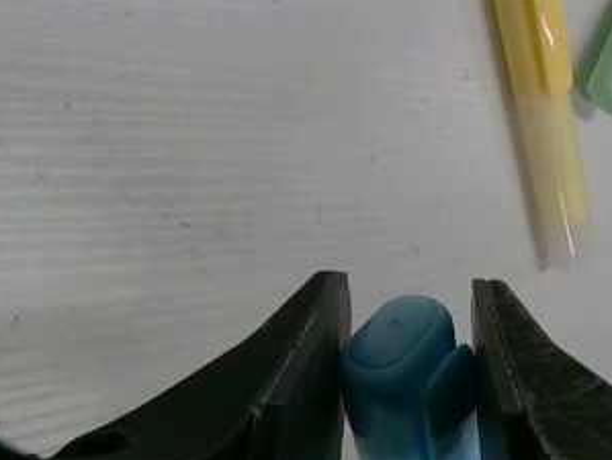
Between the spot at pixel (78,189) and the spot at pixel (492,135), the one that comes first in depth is the spot at pixel (78,189).
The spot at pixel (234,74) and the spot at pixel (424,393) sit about 0.122 meters from each other.
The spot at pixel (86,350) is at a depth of 0.216 meters.
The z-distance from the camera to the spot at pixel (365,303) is 0.267 meters.
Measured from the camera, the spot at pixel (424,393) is 0.132 meters away.
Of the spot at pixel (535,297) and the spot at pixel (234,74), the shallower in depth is the spot at pixel (234,74).
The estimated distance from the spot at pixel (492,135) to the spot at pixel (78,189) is 0.148 meters.
